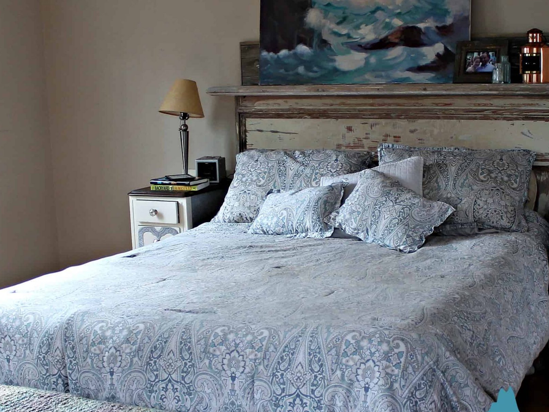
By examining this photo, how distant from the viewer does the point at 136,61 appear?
4.80 meters

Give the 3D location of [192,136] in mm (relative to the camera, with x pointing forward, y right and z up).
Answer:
(4761, -468, 401)

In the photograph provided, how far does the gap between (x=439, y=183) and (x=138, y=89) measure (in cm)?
193

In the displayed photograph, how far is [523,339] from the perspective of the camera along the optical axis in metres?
3.02

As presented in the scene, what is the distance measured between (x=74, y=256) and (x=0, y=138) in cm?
91

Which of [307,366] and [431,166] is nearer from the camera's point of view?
[307,366]

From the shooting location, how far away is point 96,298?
2.77 metres

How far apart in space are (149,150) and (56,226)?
838 millimetres

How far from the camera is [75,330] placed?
2.57m

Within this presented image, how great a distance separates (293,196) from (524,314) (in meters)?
1.18

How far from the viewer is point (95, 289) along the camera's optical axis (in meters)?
2.89

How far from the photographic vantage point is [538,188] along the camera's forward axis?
404 centimetres

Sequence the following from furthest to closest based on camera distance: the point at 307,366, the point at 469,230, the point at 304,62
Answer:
the point at 304,62
the point at 469,230
the point at 307,366

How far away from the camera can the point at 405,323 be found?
7.81 ft

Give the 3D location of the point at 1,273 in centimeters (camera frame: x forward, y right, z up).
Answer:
(471, -157, -39)

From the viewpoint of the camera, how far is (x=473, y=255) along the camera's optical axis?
3246mm

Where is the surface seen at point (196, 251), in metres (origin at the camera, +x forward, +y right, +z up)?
(3.47, -0.33, -0.19)

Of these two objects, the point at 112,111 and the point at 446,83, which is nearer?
the point at 446,83

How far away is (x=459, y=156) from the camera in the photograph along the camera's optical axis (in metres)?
3.95

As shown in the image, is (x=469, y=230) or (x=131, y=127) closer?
(x=469, y=230)

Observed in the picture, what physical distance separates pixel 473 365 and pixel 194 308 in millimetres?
853

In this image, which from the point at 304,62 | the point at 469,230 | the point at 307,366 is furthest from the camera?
the point at 304,62

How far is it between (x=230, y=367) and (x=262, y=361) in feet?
0.33
